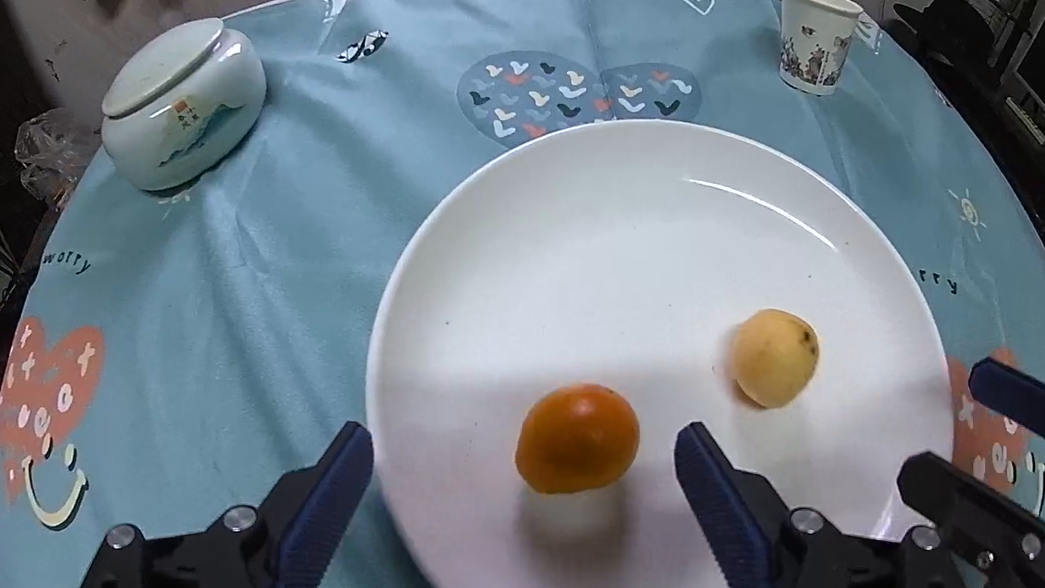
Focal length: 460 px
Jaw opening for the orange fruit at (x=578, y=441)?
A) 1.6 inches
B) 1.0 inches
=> A
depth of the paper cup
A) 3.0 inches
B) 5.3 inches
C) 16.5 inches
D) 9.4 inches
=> D
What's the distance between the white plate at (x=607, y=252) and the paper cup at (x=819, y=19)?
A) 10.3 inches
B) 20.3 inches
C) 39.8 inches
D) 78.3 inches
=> A
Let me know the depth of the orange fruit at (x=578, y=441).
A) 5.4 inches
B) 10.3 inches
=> A
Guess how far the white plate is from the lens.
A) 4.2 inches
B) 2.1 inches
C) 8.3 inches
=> C
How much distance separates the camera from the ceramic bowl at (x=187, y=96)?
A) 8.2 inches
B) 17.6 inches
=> A
